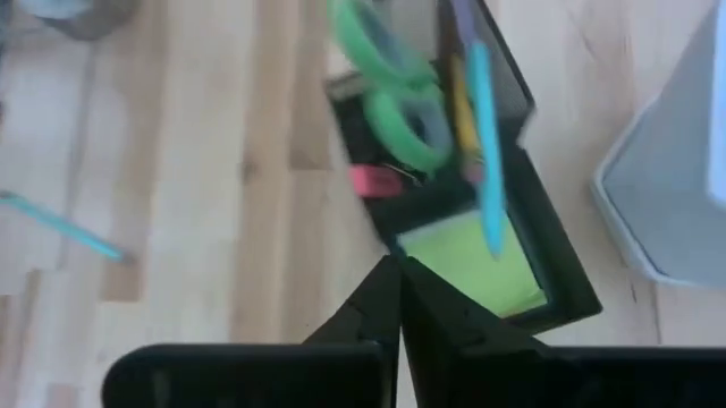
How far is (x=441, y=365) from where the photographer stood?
0.218ft

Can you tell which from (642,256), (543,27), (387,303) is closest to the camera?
(387,303)

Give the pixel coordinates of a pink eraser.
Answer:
(371,180)

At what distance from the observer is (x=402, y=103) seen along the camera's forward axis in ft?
0.483

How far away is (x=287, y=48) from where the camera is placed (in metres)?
0.332

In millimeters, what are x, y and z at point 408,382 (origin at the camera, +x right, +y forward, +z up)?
(33, 262, -126)

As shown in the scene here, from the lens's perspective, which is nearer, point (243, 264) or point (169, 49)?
point (243, 264)

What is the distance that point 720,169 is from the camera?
0.120 meters

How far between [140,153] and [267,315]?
202mm

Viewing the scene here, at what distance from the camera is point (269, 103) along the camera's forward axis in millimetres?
326

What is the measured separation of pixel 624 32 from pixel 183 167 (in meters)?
0.375

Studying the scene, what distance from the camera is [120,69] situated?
373 millimetres

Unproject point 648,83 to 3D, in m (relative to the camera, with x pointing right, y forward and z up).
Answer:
(0.202, 0.257, 0.087)

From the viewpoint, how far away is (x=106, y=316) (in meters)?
0.329

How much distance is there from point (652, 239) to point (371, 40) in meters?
0.185

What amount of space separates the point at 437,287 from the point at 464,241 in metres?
0.182

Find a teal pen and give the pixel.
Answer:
(486, 143)

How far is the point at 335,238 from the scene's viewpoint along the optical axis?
293mm

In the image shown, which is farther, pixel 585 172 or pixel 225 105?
pixel 225 105
